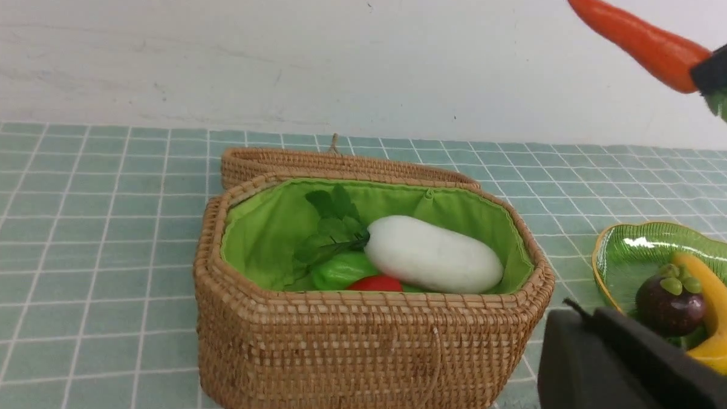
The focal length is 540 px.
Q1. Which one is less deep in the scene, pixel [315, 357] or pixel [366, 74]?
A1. Pixel [315, 357].

